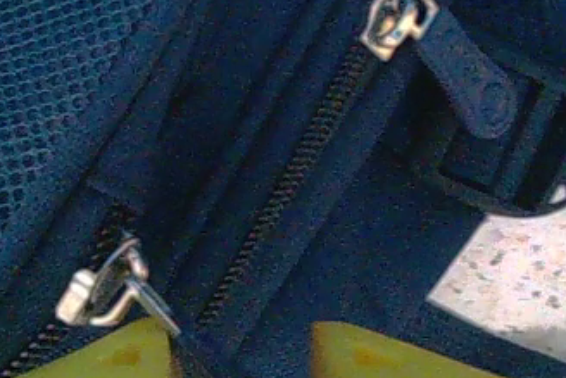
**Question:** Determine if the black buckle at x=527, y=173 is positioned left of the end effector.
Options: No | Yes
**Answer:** No

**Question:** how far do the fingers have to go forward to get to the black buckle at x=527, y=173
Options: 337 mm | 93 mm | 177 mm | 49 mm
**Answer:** 49 mm

